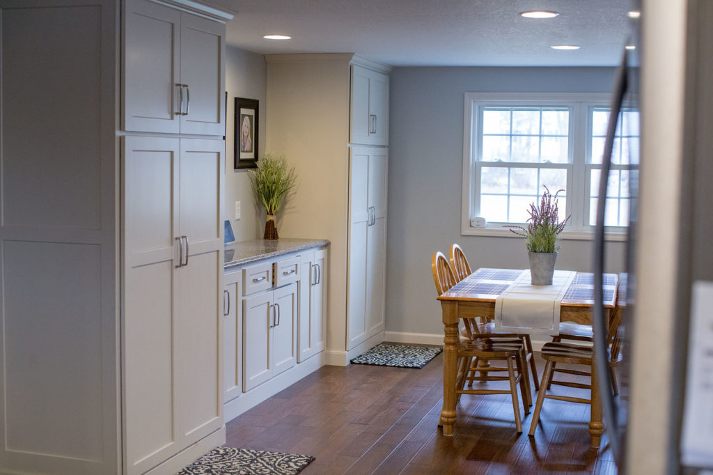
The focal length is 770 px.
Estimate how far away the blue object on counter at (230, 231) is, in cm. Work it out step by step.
Endpoints: (226, 219), (229, 243)
Real span ~ 15.5 cm
Span in the image = sqrt((229 - 226)**2 + (243 - 219)**2) = 24 px
Distance from the camera = focal length * real span / span in the image = 770 * 15.5 / 24 = 497.3 cm
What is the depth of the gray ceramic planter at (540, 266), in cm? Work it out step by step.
Endpoints: (542, 252), (542, 285)
Real span ~ 19.2 cm
Span in the image = 285 - 252 = 33 px
Distance from the camera = focal length * real span / span in the image = 770 * 19.2 / 33 = 448.0 cm
